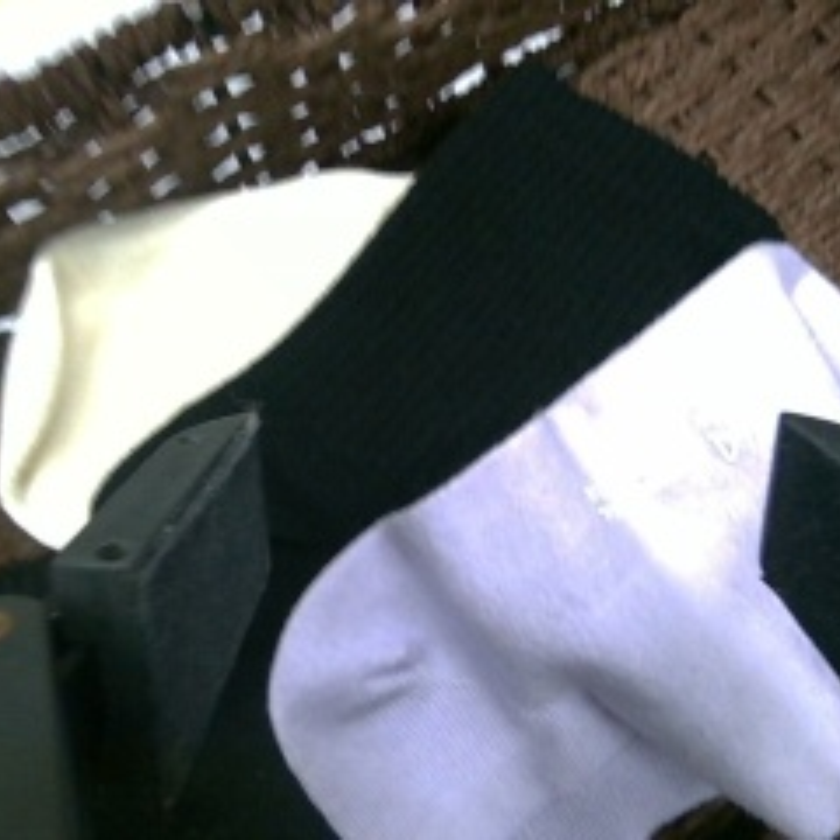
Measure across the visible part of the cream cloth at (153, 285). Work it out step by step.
Real span ≈ 4.3 cm
Opposite edges: (96, 225), (236, 372)
Apparent span = √((236 − 96)² + (372 − 225)²) = 203 px
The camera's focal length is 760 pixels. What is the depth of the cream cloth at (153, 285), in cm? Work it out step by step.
Distance from the camera = focal length × real span ÷ apparent span = 760 × 4.3 ÷ 203 = 16.1 cm
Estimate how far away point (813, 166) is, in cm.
19.4
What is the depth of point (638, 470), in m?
0.136
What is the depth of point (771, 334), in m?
0.140
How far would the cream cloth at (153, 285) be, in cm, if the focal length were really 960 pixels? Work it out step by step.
Distance from the camera = focal length × real span ÷ apparent span = 960 × 4.3 ÷ 203 = 20.3 cm
